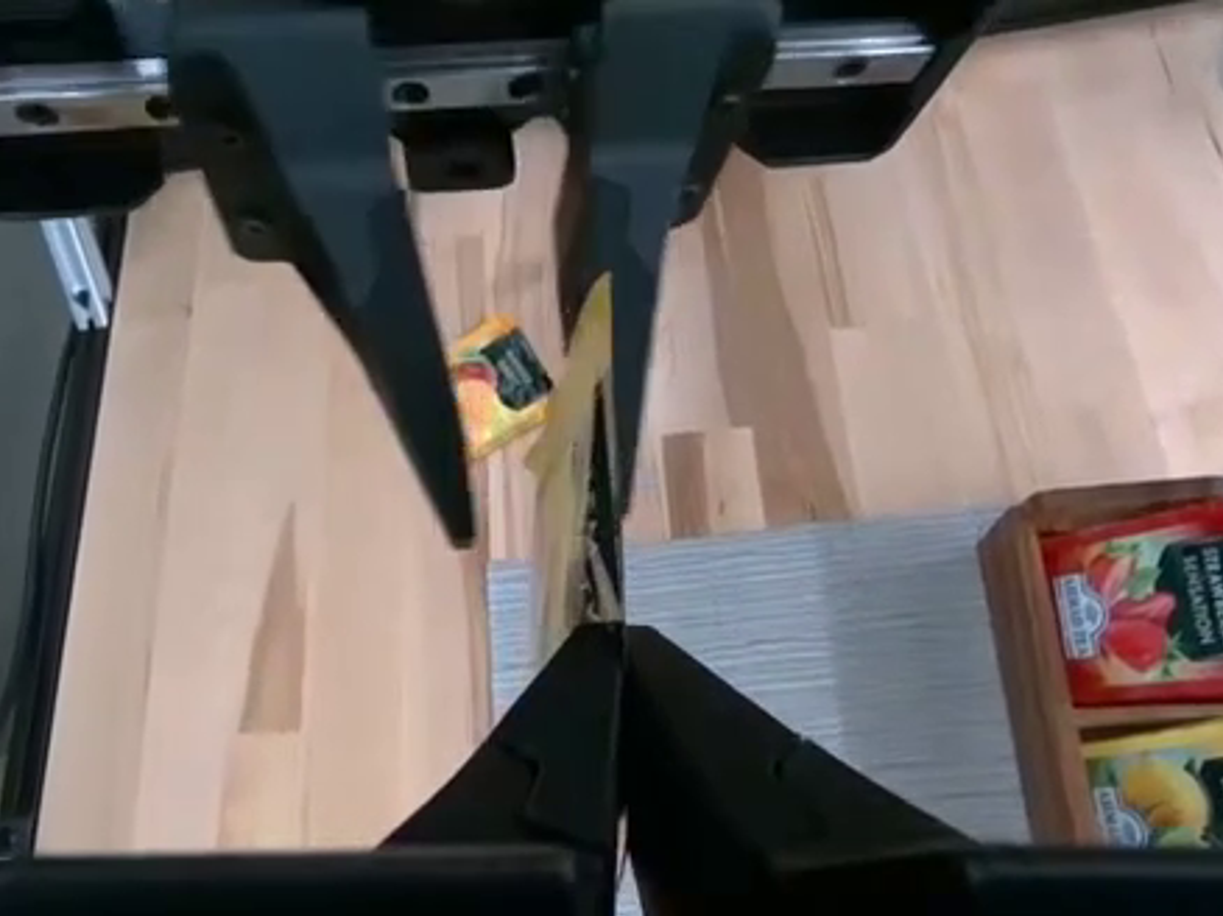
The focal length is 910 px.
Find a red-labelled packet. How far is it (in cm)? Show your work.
Pixel: (1179, 599)
Endpoints: (1164, 513), (1202, 702)
Span in the image = sqrt((1202 - 1164)**2 + (702 - 513)**2) = 193 px
Real span ~ 6.8 cm
Depth = focal length * real span / span in the image = 910 * 6.8 / 193 = 32.1 cm
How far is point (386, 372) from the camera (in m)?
0.14
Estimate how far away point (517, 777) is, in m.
0.07
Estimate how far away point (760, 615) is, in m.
0.41
